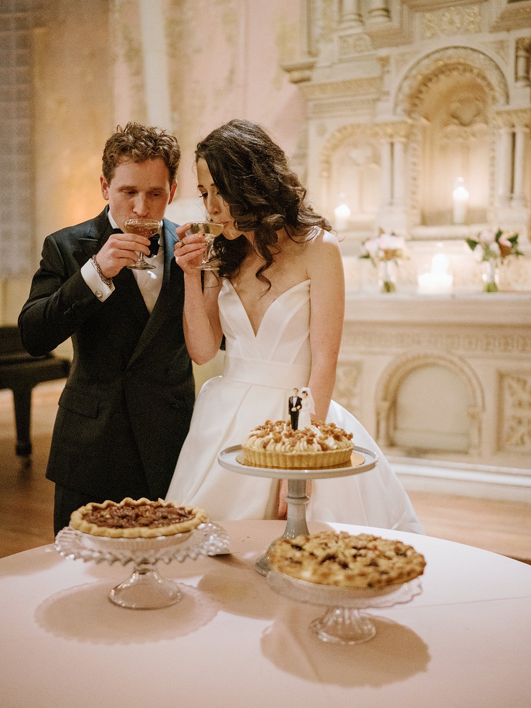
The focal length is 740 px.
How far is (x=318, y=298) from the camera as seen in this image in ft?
6.89

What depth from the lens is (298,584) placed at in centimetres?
114

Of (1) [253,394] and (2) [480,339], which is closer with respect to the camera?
(1) [253,394]

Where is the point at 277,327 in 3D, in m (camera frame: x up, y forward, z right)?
(0.08, 2.17, 0.03)

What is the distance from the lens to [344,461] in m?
1.49

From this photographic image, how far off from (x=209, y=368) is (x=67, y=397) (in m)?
1.01

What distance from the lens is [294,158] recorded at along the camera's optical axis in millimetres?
6258

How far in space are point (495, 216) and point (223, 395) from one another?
12.4 ft

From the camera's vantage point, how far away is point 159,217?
2102 mm

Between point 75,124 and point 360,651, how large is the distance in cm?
828

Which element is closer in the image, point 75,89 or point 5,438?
point 5,438

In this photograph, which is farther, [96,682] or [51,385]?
[51,385]

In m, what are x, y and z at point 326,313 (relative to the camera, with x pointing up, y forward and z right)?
(0.11, 2.07, 0.17)

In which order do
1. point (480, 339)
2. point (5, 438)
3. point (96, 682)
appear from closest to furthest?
point (96, 682)
point (480, 339)
point (5, 438)

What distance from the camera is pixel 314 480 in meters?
2.13

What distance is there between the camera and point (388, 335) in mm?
5152

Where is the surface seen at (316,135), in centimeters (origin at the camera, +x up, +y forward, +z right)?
(178, 600, 41)

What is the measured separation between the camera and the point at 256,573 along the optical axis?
4.88 feet

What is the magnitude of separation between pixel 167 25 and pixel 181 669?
23.2 feet

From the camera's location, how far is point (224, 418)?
2156 millimetres

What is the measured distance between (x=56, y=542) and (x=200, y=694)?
0.43 metres

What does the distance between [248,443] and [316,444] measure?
149 mm

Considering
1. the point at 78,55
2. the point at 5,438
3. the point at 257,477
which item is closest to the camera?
the point at 257,477
